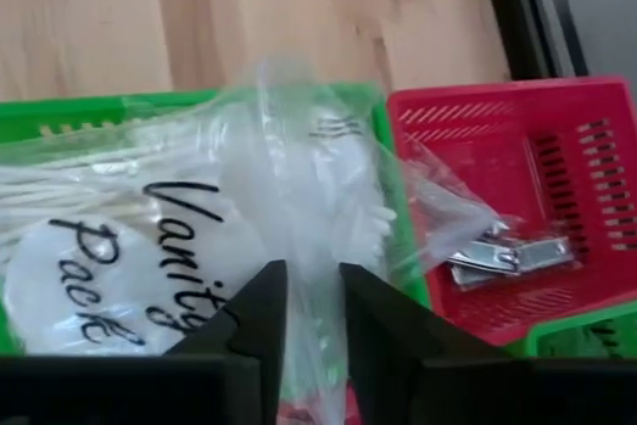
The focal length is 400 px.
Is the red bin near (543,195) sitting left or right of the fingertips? right
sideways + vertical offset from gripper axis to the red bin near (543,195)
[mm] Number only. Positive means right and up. 162, -26
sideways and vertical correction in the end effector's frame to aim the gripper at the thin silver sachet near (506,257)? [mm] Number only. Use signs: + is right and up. 118, -48
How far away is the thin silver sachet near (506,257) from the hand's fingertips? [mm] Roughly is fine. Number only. 162
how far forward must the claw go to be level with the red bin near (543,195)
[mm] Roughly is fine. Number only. 145
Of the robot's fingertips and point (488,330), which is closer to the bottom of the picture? point (488,330)
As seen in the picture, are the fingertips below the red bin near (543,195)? yes
